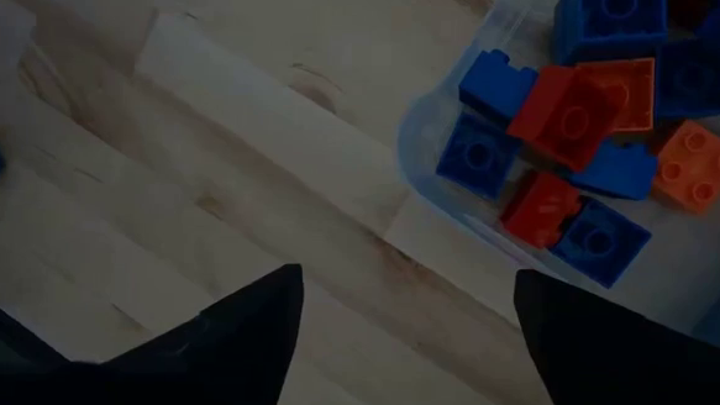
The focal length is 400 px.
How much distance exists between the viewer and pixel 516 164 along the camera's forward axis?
20.7 centimetres

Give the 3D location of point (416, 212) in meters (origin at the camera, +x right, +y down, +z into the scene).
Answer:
(0.032, 0.006, 0.225)

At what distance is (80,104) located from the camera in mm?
268

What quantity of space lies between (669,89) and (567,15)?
0.056 metres

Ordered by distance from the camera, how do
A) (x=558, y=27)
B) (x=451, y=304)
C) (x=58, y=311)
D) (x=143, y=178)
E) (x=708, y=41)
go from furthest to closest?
(x=58, y=311), (x=143, y=178), (x=451, y=304), (x=558, y=27), (x=708, y=41)

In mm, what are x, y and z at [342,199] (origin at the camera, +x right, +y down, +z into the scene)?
(-10, -2, 234)

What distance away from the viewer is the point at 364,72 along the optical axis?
22.7cm

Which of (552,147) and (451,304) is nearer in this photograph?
(552,147)

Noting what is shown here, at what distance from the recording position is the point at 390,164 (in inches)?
8.92

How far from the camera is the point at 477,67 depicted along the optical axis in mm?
181

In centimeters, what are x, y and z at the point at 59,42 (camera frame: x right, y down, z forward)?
(-19.5, -10.4, 26.9)

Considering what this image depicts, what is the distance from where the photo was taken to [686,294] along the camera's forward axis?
0.648 ft

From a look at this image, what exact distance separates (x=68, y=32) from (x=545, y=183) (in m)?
0.303

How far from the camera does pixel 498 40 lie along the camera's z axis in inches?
8.29

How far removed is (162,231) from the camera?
26.1cm

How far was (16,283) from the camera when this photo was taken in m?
0.288

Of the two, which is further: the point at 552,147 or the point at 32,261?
the point at 32,261

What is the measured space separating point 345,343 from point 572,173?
156 millimetres

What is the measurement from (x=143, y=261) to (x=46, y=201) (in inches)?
3.29

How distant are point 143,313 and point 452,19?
26.3cm

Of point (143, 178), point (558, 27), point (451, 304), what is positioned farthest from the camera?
point (143, 178)

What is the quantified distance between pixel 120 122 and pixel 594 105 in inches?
10.60

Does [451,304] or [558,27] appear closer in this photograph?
[558,27]
